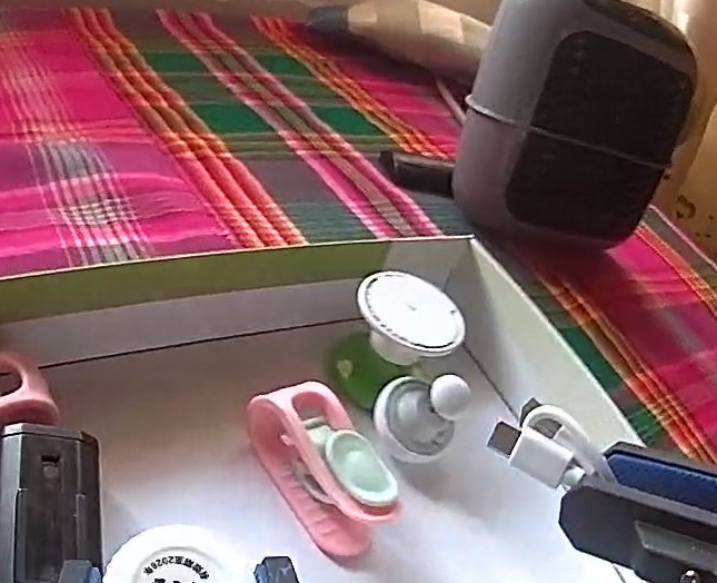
Question: What's farther from the viewpoint: point 189,26 or point 177,178? Return JSON.
Answer: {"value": "point 189,26"}

Question: how far point 117,219 from point 491,67
Use inches. Return JSON.
Answer: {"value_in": 7.0}

Question: In three-dimensional space, how far apart are point 189,26 and point 673,529 in inches? Return JSON.
Answer: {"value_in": 17.6}

Question: Camera-to-point 117,219 range in inches? Return JSON.
Answer: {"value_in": 9.9}

Question: Is it the case that point 405,574 is closer to the camera than point 491,67? Return JSON.
Answer: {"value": true}

Question: What's the range from the camera to point 673,529 in inches? Return JSON.
Answer: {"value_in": 5.4}

Question: From where this photo was taken, how far away is point 12,522 in inches? Return JSON.
Answer: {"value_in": 4.8}

